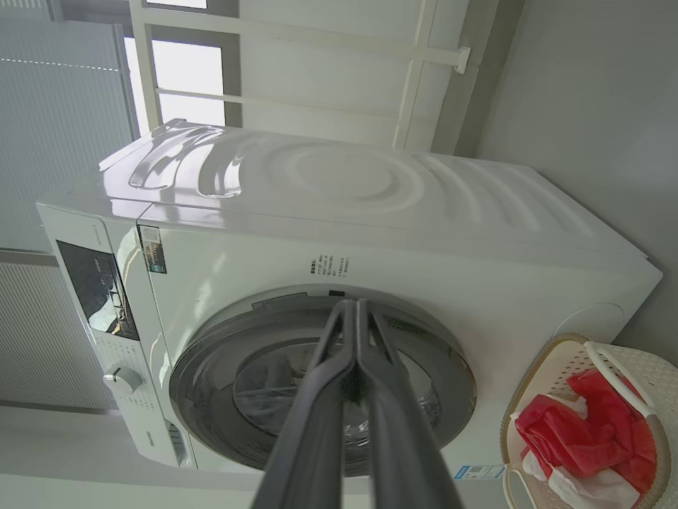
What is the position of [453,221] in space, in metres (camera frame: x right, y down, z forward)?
(0.161, -0.047, 0.492)

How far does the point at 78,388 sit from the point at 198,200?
89.10 inches

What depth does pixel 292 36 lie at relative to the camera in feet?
3.32

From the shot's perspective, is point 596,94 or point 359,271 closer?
point 359,271

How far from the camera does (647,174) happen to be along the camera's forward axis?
1.617 ft

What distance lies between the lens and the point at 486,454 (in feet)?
2.24

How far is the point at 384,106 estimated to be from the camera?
1.17m

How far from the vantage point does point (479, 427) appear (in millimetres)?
626

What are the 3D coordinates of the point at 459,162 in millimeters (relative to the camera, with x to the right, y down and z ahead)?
(247, -191, 715)

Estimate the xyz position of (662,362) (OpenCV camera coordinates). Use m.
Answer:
(0.403, 0.134, 0.418)

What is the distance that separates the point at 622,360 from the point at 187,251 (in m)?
0.54

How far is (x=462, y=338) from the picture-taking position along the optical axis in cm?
49.8

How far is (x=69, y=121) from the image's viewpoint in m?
1.29

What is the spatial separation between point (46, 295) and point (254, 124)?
1.40 metres

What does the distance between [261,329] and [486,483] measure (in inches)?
33.59

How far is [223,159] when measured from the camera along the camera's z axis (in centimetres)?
56.6

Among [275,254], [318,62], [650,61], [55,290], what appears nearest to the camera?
[275,254]

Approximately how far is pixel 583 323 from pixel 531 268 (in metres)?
0.14

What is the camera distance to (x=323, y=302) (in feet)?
1.38

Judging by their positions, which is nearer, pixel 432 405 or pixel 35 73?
pixel 432 405

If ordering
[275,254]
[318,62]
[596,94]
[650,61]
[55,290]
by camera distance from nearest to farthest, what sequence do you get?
[275,254] → [650,61] → [596,94] → [318,62] → [55,290]

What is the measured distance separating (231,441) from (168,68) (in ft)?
3.72

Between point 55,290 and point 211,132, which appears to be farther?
point 55,290
